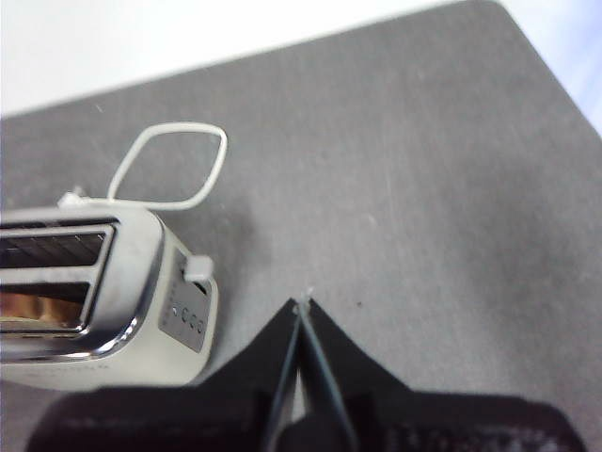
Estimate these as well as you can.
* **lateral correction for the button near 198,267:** left by 10.9 cm
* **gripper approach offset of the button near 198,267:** 26.7 cm
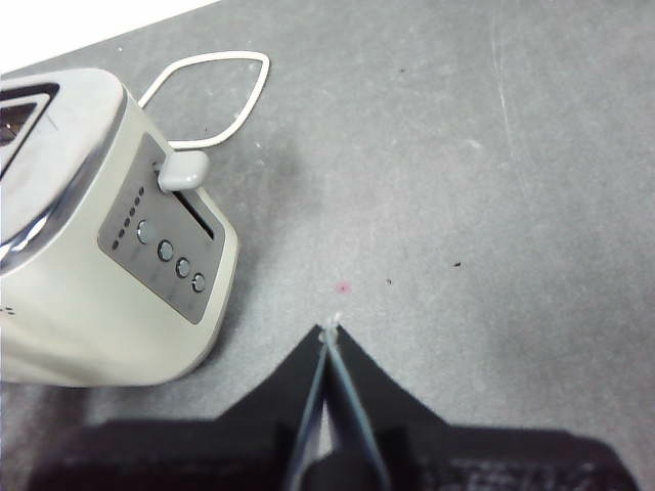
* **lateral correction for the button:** left by 10.5 cm
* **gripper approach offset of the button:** 15.1 cm
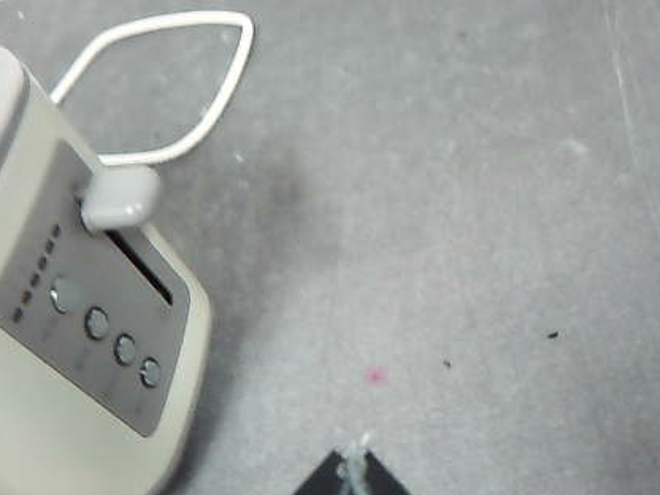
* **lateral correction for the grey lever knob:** left by 9.4 cm
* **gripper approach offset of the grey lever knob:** 16.4 cm
